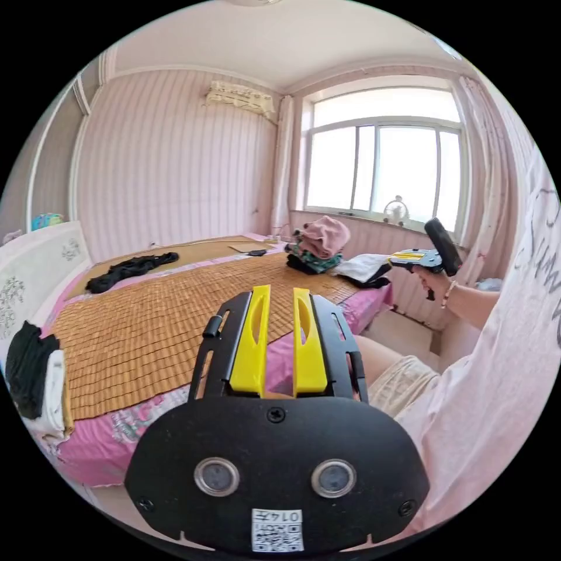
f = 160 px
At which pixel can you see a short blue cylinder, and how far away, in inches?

No short blue cylinder in view, so I can't say.

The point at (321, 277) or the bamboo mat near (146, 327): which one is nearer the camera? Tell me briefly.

That's the bamboo mat near (146, 327).

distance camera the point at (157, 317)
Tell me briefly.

Close to 24.2in.

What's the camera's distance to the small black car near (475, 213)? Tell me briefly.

I can't see the small black car here.

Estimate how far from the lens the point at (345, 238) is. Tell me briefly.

That's 41.8in.

